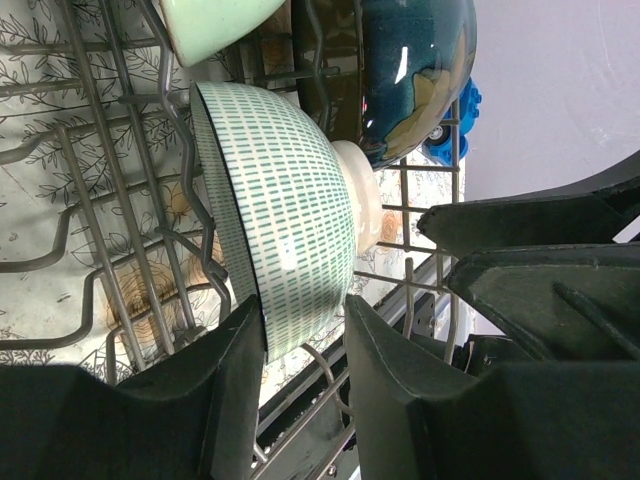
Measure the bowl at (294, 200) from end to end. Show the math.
Real span ≈ 8.5 cm
Endpoints: (265, 90), (327, 323)
Apparent span = √((327 - 265)² + (323 - 90)²) = 241 px
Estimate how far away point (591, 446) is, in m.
0.031
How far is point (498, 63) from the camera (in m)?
0.583
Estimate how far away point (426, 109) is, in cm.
17.8
